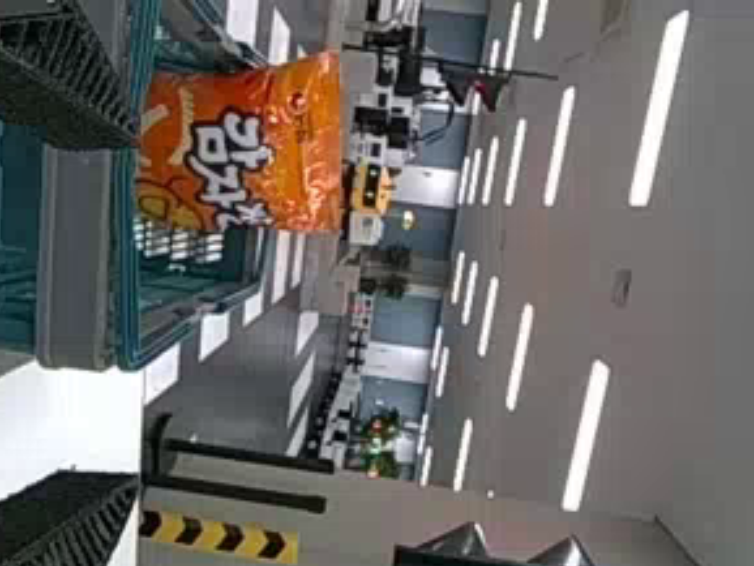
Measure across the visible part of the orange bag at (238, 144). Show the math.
True size ≈ 12.5 cm
Edges: (238, 74), (238, 223)
Size in the image = 223 − 74 = 149 px
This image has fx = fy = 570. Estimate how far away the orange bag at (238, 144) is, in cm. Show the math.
Depth = focal length × true size ÷ size in the image = 570 × 12.5 ÷ 149 = 47.8 cm
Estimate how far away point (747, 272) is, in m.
2.67
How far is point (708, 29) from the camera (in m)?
3.34
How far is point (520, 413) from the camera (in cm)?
619.7
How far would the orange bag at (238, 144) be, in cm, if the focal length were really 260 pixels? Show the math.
Depth = focal length × true size ÷ size in the image = 260 × 12.5 ÷ 149 = 21.8 cm
